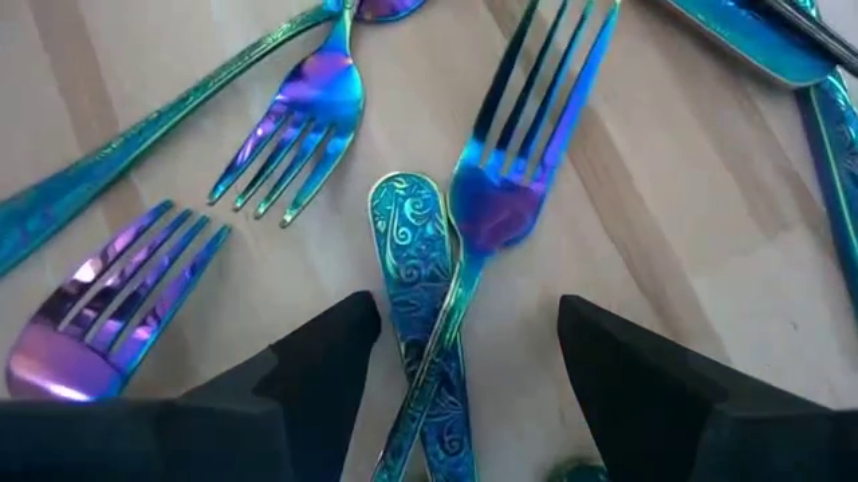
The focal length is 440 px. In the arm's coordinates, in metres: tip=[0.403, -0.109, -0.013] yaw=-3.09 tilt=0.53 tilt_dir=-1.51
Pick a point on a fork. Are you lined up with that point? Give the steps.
Fork: at (503, 201)
Going straight down, the gripper lands at: (468, 313)
Error right in the picture ≈ 0.007 m
Error up in the picture ≈ 0.027 m
Picture right, in the arm's axes = (cos(yaw), sin(yaw)) = (cos(-3.09), sin(-3.09)) = (-0.999, -0.052)
Picture up, in the arm's axes = (-sin(yaw), cos(yaw)) = (0.052, -0.999)
Move = error right · picture right + error up · picture up = 0.007 · (-0.999, -0.052) + 0.027 · (0.052, -0.999) = (-0.006, -0.027) m
Target = tip + move = (0.403, -0.109) + (-0.006, -0.027) = (0.397, -0.136) m
Length of the move = √((-0.006)² + (-0.027)²) = 0.028 m
Lined up (within 0.02 m)? 0.028 ≥ 0.02, so no
